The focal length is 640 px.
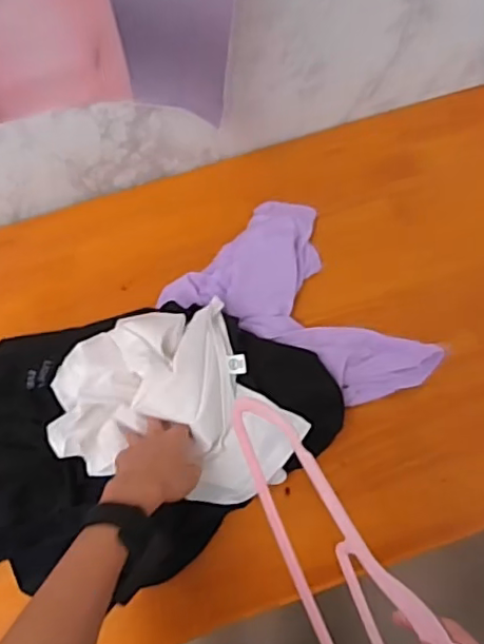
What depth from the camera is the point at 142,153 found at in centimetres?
87.7

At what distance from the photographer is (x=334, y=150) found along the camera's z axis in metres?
0.97

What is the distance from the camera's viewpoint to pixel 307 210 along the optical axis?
2.937ft

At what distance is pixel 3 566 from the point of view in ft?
2.23

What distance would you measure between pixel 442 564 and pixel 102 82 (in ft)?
3.50

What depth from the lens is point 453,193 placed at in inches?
37.54

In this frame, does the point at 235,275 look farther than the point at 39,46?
Yes

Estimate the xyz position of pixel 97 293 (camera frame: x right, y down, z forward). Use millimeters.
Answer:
(-195, -33, 844)

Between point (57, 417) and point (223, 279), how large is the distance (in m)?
0.27

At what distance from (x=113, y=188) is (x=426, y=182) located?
445 millimetres

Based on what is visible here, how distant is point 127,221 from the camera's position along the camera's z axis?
2.889ft

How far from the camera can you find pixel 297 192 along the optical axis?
0.95 meters

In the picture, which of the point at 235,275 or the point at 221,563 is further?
the point at 235,275

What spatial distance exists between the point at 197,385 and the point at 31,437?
200 mm

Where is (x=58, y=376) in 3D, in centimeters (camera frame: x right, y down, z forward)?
(-21.1, 6.6, 71.2)

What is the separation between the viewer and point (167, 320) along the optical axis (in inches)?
27.04

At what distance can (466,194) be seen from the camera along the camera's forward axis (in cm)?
95.1

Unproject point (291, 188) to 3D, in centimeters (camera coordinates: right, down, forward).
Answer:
(6.7, -18.6, 95.3)

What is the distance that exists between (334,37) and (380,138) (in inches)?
7.03

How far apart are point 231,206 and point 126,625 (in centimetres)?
56.4
